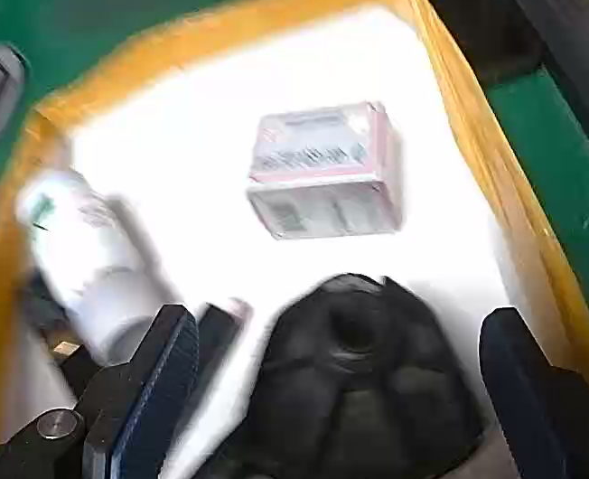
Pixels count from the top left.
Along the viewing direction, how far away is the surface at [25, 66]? 34 cm.
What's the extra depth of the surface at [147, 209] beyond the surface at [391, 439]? 9 cm.
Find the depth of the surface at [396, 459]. 13 cm.
